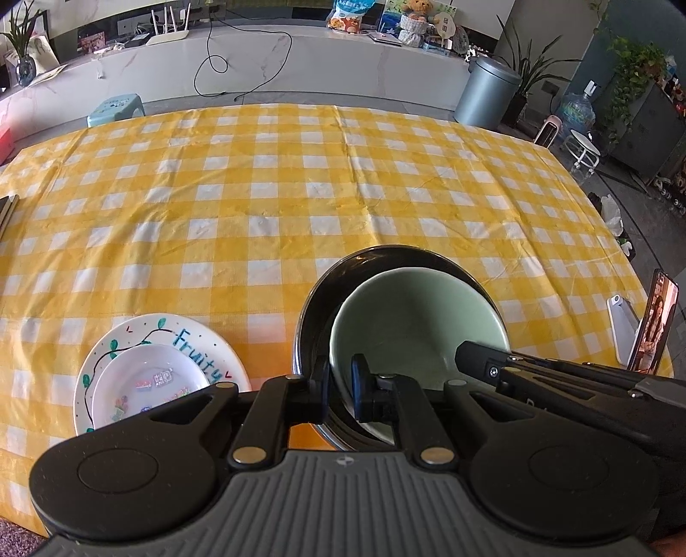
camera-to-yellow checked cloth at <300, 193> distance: 34.9 cm.
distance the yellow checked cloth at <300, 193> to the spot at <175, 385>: 24.2 cm.
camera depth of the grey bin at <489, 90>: 122.6 cm.
